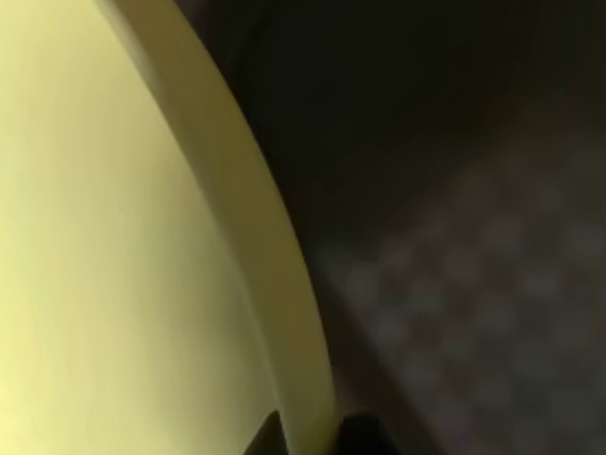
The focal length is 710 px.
Is the gap between the camera and the point at [232, 368] smaller than 200mm? (Y/N) Answer: Y.
depth from camera for the point at [410, 193]
I need it in millimetres. Answer: Approx. 239mm.
Guess how far the point at [561, 226] is from the lens. I need it in millimetres. Answer: Approx. 209mm.
Work out how far the point at [569, 418] is from the camera's viewpoint. I need it in millimetres. Answer: Approx. 216mm.
Which one is more in the foreground, the point at [456, 162] or the point at [103, 440]? Answer: The point at [103, 440].
